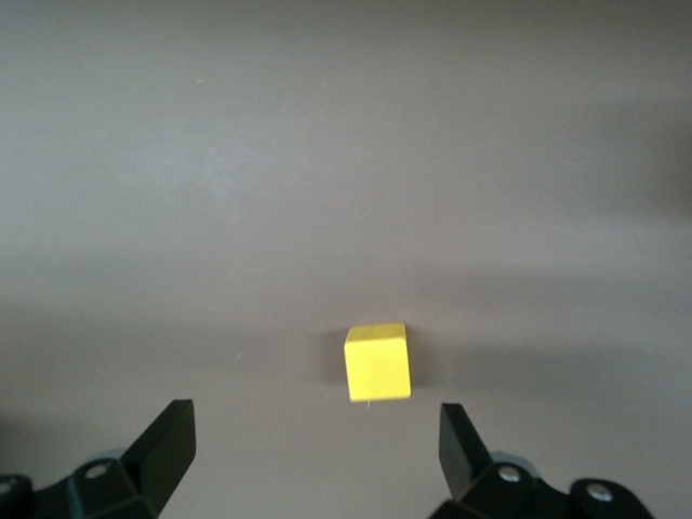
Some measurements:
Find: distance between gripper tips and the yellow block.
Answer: 17.6 centimeters, roughly.
